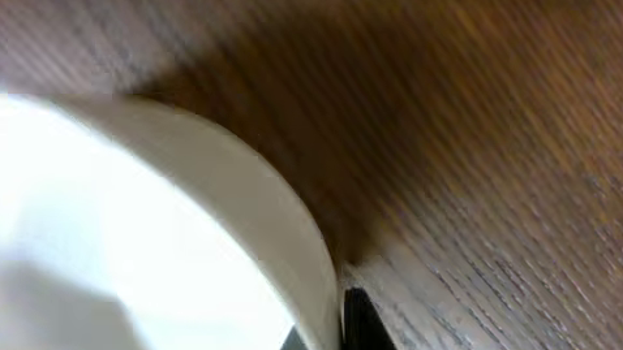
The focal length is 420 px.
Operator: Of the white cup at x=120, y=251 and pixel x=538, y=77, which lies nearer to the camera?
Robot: pixel x=538, y=77
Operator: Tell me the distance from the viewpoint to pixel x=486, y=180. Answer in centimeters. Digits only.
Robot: 9.2
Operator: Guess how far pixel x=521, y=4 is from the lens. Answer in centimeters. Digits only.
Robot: 8.0
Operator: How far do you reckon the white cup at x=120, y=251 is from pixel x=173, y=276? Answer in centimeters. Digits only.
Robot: 1.6
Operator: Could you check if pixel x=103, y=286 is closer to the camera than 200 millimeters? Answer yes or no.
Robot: yes
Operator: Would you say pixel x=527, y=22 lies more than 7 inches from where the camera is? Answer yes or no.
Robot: no
